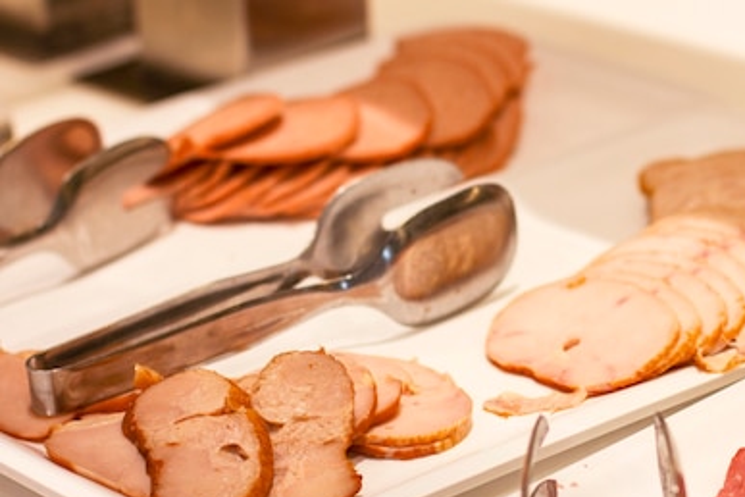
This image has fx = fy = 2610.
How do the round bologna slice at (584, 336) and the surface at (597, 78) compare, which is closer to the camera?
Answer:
The round bologna slice at (584, 336).
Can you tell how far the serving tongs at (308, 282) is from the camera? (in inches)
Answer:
About 43.4 inches.
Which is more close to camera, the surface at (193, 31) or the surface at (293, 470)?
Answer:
The surface at (293, 470).
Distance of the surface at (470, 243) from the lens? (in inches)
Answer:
About 42.5 inches.
